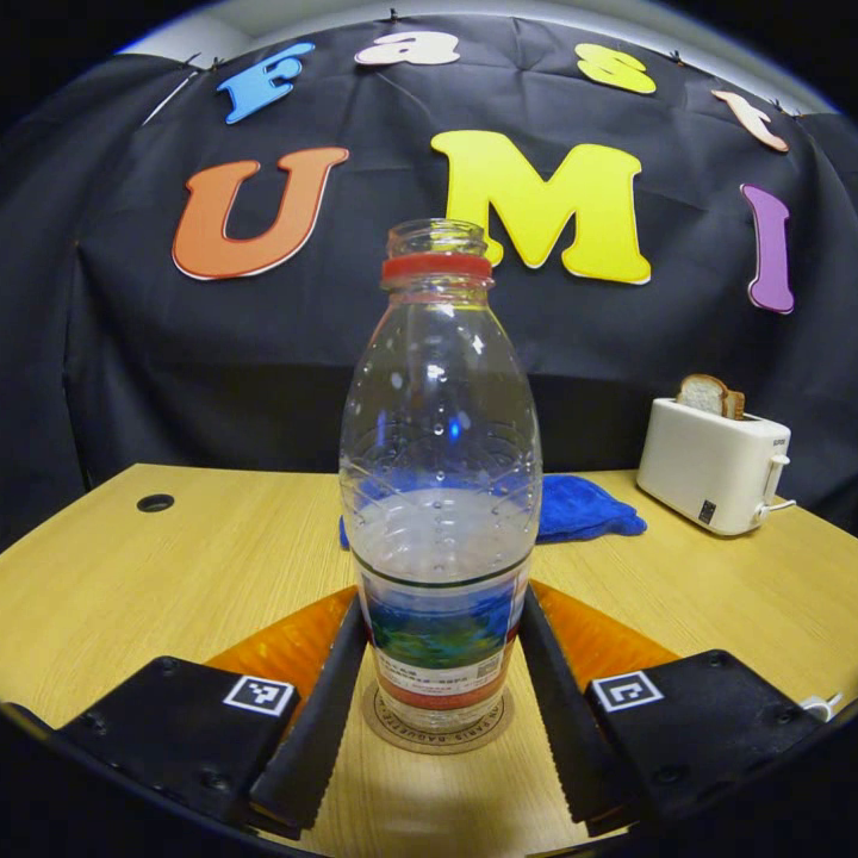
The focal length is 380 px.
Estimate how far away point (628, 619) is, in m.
0.239
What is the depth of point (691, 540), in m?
0.347
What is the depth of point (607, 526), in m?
0.363
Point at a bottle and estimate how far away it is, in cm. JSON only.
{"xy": [441, 466], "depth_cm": 8.6}
